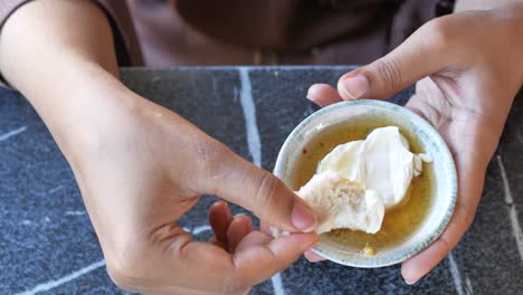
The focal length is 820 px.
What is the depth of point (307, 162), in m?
0.460
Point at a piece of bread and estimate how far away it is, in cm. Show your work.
Location: (342, 203)
Edge pixels: (301, 188), (382, 220)
Size in pixels = sqrt((382 - 301)^2 + (220 - 188)^2) = 87 px
True size ≈ 4.6 cm
Depth = focal length * true size / size in pixels = 820 * 4.6 / 87 = 43.4 cm
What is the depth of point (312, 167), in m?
0.460
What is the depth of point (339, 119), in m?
0.465
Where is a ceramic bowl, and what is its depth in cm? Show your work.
Location: (426, 144)
Edge pixels: (319, 111), (437, 236)
Size in pixels = sqrt((437 - 319)^2 + (236 - 111)^2) = 172 px
True size ≈ 9.4 cm
Depth = focal length * true size / size in pixels = 820 * 9.4 / 172 = 44.8 cm
